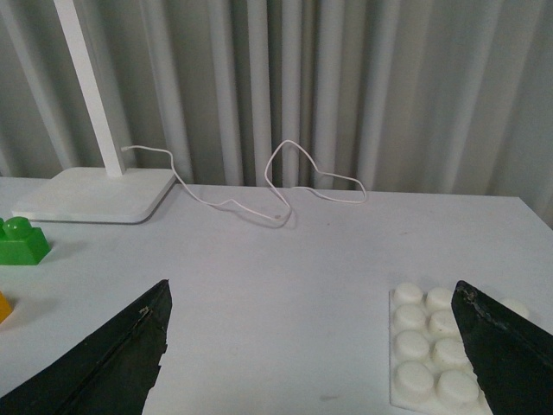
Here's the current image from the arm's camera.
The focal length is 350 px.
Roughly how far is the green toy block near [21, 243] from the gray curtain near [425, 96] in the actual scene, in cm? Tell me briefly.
Roughly 59.2 centimeters in a straight line.

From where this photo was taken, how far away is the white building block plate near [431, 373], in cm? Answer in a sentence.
I'd say 29.1 centimeters.

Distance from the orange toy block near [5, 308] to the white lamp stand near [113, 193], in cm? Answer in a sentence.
I get 22.9 centimeters.

